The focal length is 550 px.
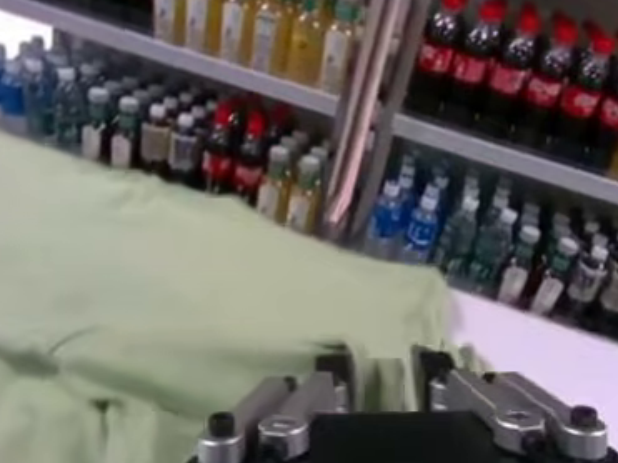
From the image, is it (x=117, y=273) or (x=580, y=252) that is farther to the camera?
(x=580, y=252)

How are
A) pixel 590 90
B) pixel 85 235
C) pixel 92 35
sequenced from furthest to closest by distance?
pixel 92 35, pixel 590 90, pixel 85 235

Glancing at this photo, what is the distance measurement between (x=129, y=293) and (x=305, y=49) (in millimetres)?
852

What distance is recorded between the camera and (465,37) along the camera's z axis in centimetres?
100.9

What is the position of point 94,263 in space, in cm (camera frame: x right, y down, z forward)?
(-13.4, 2.1, 36.4)

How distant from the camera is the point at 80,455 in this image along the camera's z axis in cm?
24.5

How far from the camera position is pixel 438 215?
115.7cm

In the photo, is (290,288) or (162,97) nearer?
(290,288)

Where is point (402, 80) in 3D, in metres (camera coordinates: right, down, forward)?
(0.177, -0.283, 1.033)

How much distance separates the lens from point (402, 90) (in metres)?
1.039

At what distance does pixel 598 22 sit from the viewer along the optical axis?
1150mm

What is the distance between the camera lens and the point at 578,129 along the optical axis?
39.01 inches

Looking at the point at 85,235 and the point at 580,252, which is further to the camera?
the point at 580,252

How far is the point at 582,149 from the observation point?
3.307 feet

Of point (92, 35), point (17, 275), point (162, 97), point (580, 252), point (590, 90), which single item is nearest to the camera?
point (17, 275)

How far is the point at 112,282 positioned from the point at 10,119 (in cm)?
119.3

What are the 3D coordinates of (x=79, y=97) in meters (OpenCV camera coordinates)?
(-0.503, -0.295, 1.287)

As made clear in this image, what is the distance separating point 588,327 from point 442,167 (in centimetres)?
48.0

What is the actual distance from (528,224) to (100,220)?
92.8 centimetres

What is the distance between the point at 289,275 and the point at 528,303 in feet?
2.950

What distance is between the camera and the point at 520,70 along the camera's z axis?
0.982 m

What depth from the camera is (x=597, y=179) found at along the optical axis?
0.978 metres

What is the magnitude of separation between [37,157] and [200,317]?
23.2 cm
